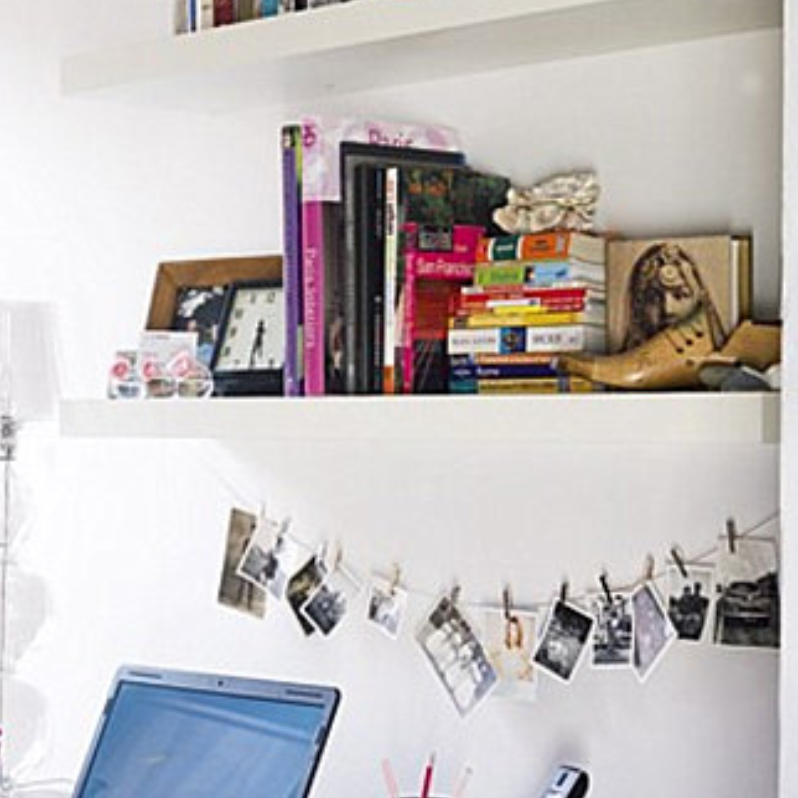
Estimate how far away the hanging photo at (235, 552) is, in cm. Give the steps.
Endpoints: (252, 512), (240, 612)
Real size: about 13.9 cm
Size in pixels = sqrt((252 - 240)^2 + (612 - 512)^2) = 101 px
Focal length: about 2230 px
Distance from the camera = focal length * real size / size in pixels = 2230 * 13.9 / 101 = 306.9 cm
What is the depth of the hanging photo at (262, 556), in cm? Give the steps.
Endpoints: (269, 518), (256, 589)
Real size: about 9.8 cm
Size in pixels = sqrt((269 - 256)^2 + (589 - 518)^2) = 72 px
Distance from the camera = focal length * real size / size in pixels = 2230 * 9.8 / 72 = 303.5 cm
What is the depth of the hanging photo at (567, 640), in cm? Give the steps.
Endpoints: (579, 606), (547, 674)
Real size: about 8.8 cm
Size in pixels = sqrt((579 - 547)^2 + (674 - 606)^2) = 75 px
Distance from the camera = focal length * real size / size in pixels = 2230 * 8.8 / 75 = 261.7 cm
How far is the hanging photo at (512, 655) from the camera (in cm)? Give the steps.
Endpoints: (515, 608), (516, 701)
Real size: about 11.2 cm
Size in pixels = sqrt((516 - 515)^2 + (701 - 608)^2) = 93 px
Distance from the camera = focal length * real size / size in pixels = 2230 * 11.2 / 93 = 268.6 cm
